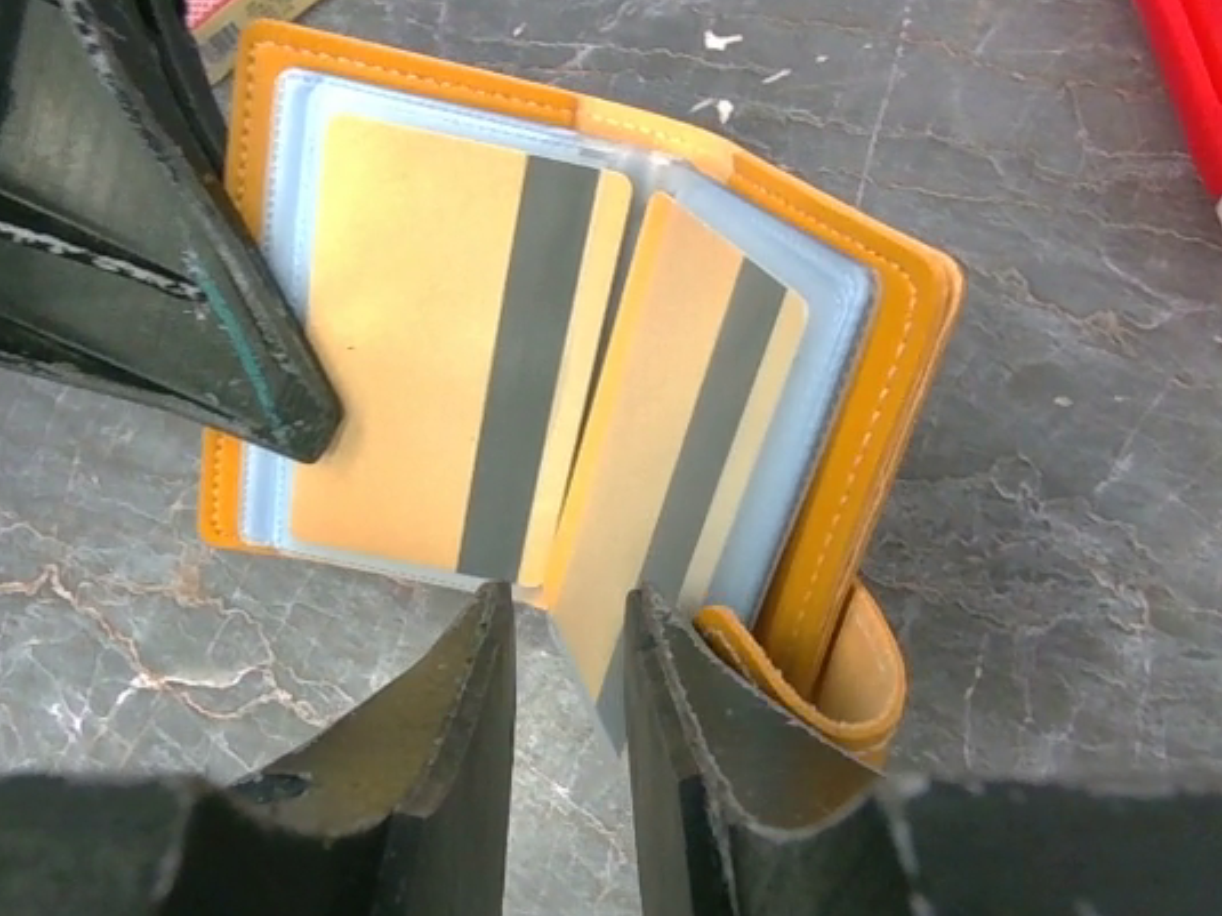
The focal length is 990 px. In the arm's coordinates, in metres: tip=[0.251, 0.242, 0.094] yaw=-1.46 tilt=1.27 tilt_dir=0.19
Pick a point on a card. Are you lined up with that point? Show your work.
Card: at (467, 229)
Going straight down, the gripper lands at: (658, 694)
Offset right in the picture ≈ -0.018 m
Offset up in the picture ≈ 0.066 m
Picture right, in the arm's axes = (cos(yaw), sin(yaw)) = (cos(-1.46), sin(-1.46)) = (0.111, -0.994)
Picture up, in the arm's axes = (-sin(yaw), cos(yaw)) = (0.994, 0.111)
Move = offset right · picture right + offset up · picture up = -0.018 · (0.111, -0.994) + 0.066 · (0.994, 0.111) = (0.064, 0.025) m
Goal = tip + move = (0.251, 0.242) + (0.064, 0.025) = (0.315, 0.267) m
Length of the move = √(0.064² + 0.025²) = 0.069 m
Lined up (within 0.02 m)? 0.069 ≥ 0.02, so no
